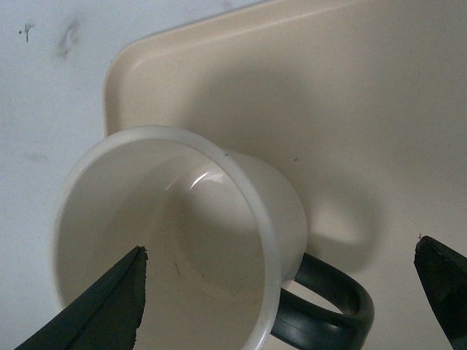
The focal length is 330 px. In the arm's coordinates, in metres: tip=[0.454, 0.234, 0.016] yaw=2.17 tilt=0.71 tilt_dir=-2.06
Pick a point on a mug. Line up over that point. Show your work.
Mug: at (216, 218)
Spot straight below the gripper: (268, 247)
Error right in the image ~ -0.056 m
Error up in the image ~ 0.005 m
Image right, in the arm's axes = (cos(yaw), sin(yaw)) = (cos(2.17), sin(2.17)) = (-0.564, 0.826)
Image up, in the arm's axes = (-sin(yaw), cos(yaw)) = (-0.826, -0.564)
Move = error right * image right + error up * image up = -0.056 * (-0.564, 0.826) + 0.005 * (-0.826, -0.564) = (0.027, -0.049) m
Target = tip + move = (0.454, 0.234) + (0.027, -0.049) = (0.481, 0.185) m
Length of the move = sqrt(0.027**2 + (-0.049)**2) = 0.056 m
Already lined up (within 0.02 m)? 0.056 >= 0.02, so no
